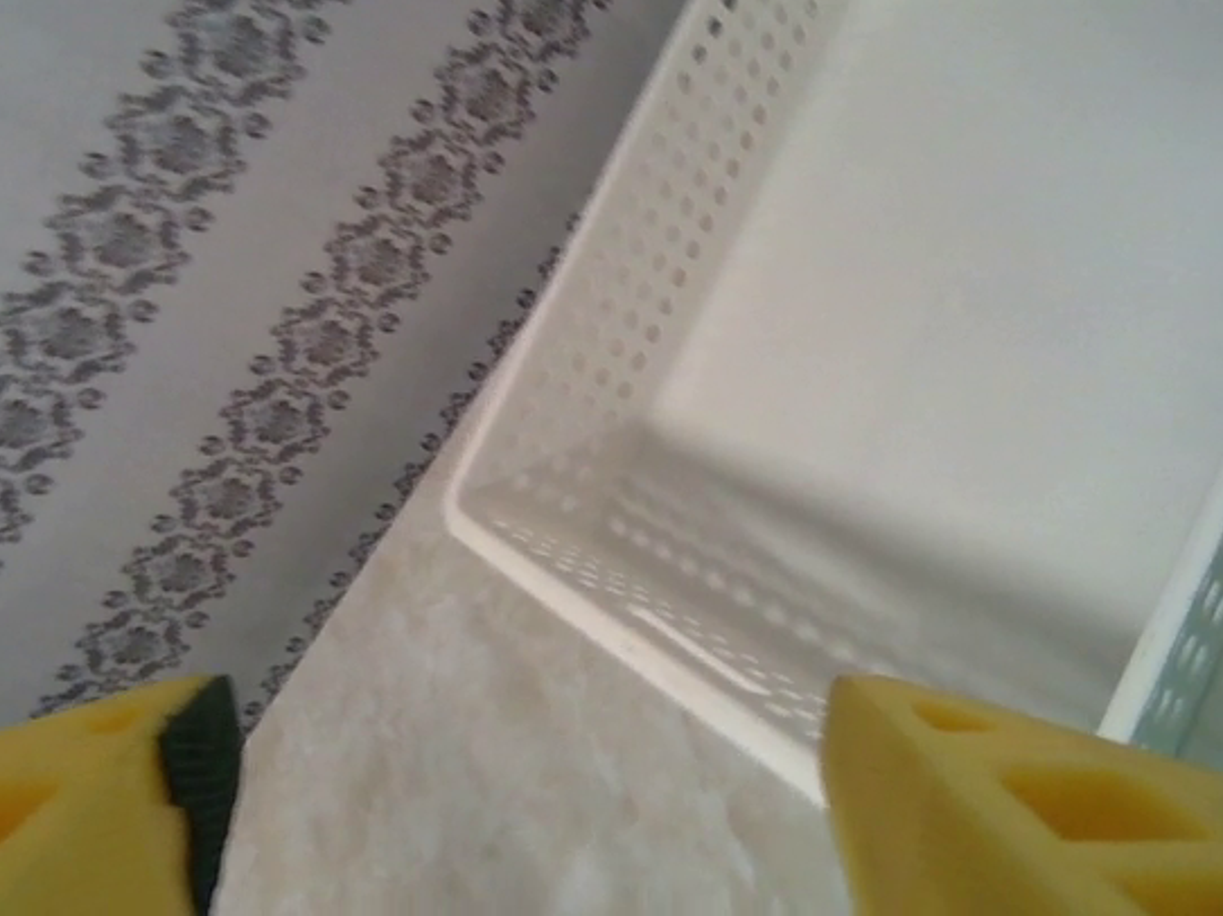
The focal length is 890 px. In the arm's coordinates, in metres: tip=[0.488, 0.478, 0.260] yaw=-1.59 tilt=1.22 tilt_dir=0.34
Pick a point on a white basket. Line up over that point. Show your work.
White basket: at (872, 386)
Spot straight below the gripper: (1142, 895)
Gap right in the image ≈ -0.028 m
Gap up in the image ≈ 0.175 m
Image right, in the arm's axes = (cos(yaw), sin(yaw)) = (cos(-1.59), sin(-1.59)) = (-0.019, -1.000)
Image up, in the arm's axes = (-sin(yaw), cos(yaw)) = (1.000, -0.019)
Move = gap right × image right + gap up × image up = -0.028 × (-0.019, -1.000) + 0.175 × (1.000, -0.019) = (0.176, 0.025) m
Target = tip + move = (0.488, 0.478) + (0.176, 0.025) = (0.664, 0.503) m
Distance to move = √(0.176² + 0.025²) = 0.178 m
Lined up already (within 0.02 m)? 0.178 ≥ 0.02, so no
